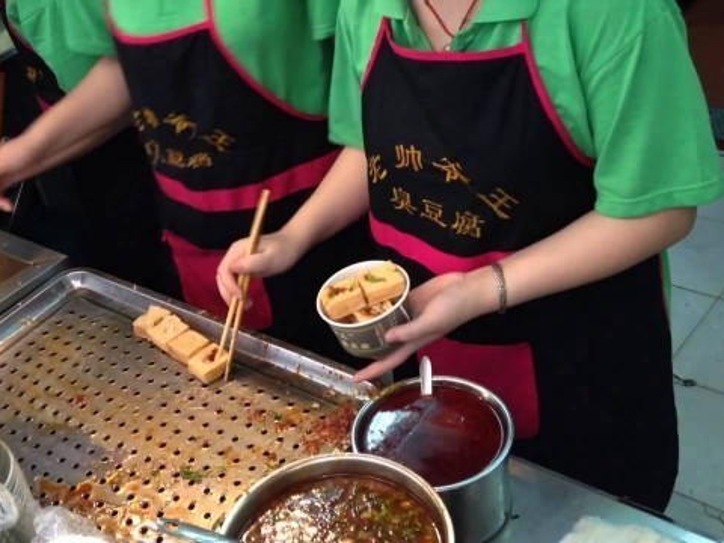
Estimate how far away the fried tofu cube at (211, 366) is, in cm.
133.3
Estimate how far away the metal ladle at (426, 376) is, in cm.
108.3
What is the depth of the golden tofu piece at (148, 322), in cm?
144.4
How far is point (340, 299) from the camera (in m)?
1.172
